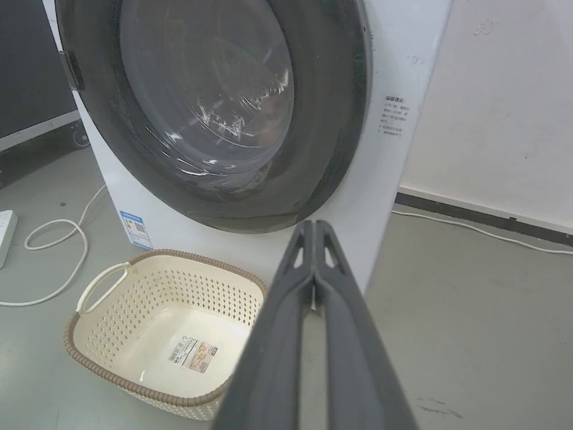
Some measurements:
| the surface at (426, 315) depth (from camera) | 66.6 cm |
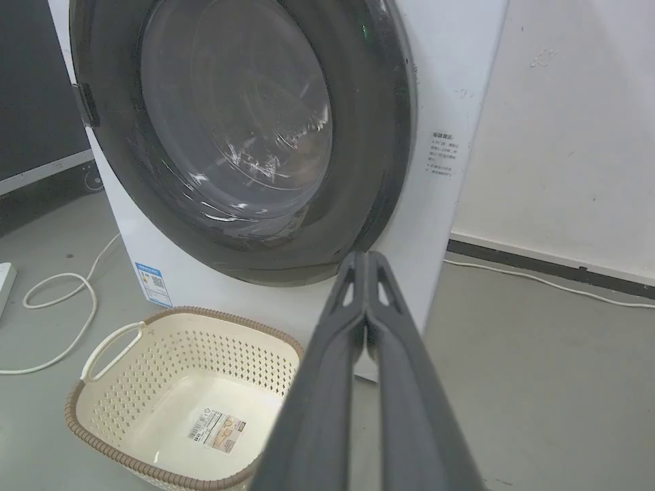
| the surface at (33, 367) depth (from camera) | 68.4 cm |
